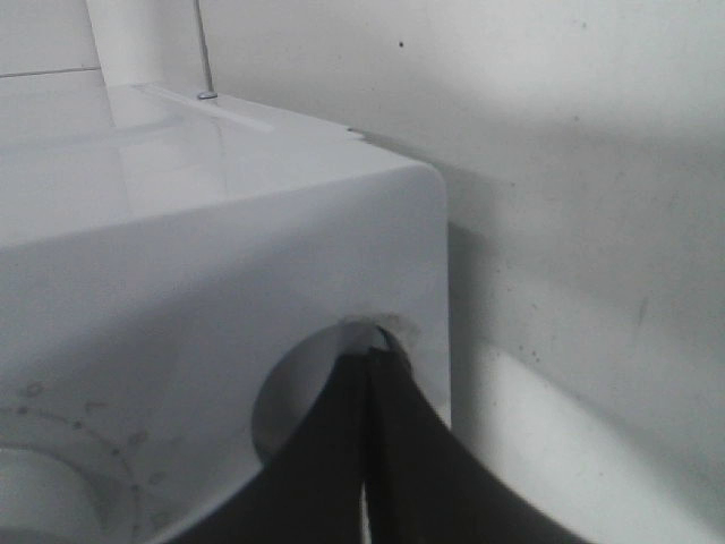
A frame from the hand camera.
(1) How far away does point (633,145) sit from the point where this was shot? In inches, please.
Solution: 3.7
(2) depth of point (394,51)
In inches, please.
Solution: 6.0
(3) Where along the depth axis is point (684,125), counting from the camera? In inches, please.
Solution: 3.4
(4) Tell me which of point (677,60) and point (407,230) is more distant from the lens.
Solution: point (407,230)
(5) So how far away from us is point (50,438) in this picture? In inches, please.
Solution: 3.5
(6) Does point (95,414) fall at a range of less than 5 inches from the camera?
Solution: yep
